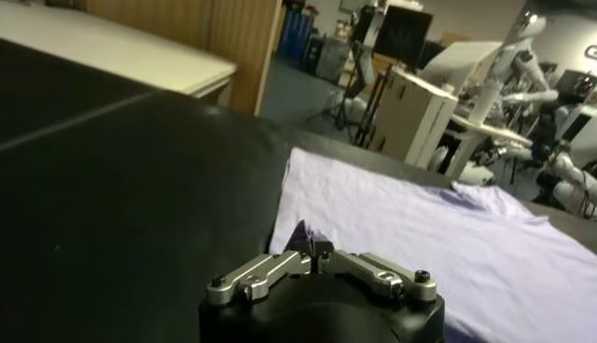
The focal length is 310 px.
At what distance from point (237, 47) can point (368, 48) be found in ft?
7.408

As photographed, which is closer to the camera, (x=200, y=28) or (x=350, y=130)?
(x=200, y=28)

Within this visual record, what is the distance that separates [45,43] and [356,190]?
783 millimetres

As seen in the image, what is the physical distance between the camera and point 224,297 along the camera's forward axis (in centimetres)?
15.2

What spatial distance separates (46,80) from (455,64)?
2.618m

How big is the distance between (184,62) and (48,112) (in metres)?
0.560

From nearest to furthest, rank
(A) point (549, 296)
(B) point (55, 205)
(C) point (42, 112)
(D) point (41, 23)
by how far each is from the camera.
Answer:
1. (B) point (55, 205)
2. (A) point (549, 296)
3. (C) point (42, 112)
4. (D) point (41, 23)

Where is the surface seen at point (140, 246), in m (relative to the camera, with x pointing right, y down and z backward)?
(-0.141, 0.066, -0.271)

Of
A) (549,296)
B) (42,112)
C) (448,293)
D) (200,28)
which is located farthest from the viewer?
(200,28)

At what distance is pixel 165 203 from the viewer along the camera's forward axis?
1.080ft

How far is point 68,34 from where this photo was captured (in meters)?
0.825

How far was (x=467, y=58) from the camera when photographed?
2.338 meters

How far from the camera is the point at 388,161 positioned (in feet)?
2.081

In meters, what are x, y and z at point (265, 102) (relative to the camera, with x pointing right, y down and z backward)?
(-0.396, -0.823, -3.637)

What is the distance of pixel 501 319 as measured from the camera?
1.031 ft

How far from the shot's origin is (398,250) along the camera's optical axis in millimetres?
372

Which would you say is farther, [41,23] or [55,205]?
[41,23]

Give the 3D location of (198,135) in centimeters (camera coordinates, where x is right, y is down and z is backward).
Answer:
(-16.3, -6.0, -49.7)

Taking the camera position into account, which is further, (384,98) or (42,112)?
(384,98)

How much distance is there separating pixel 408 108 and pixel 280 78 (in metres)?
3.749

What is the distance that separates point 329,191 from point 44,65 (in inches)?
22.86

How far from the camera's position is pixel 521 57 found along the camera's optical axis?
95.59 inches

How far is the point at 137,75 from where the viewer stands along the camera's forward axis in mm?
693
